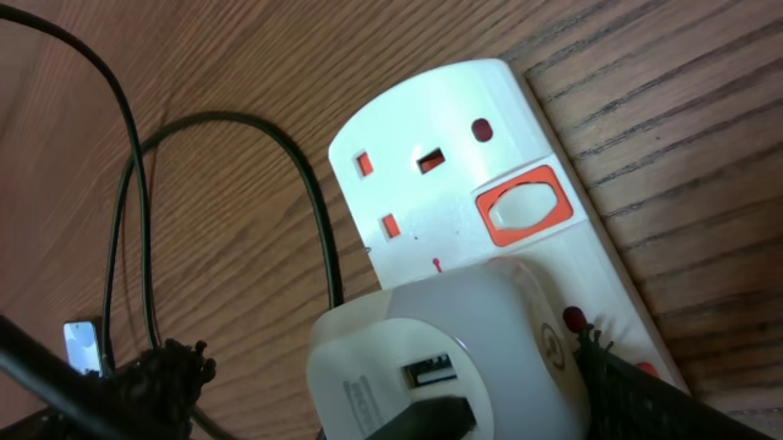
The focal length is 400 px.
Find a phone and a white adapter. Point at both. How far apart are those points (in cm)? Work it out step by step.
Phone: at (80, 331), depth: about 33.2 cm
White adapter: at (453, 335), depth: about 8.1 cm
Difference in the image plane: about 28.4 cm
Depth difference = 33.2 - 8.1 = 25.1 cm
Straight-line distance = sqrt(difference in the image plane^2 + depth difference^2) = sqrt(28.4^2 + 25.1^2) = 37.9 cm
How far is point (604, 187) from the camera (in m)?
0.115
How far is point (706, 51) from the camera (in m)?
0.101
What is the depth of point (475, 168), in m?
0.112
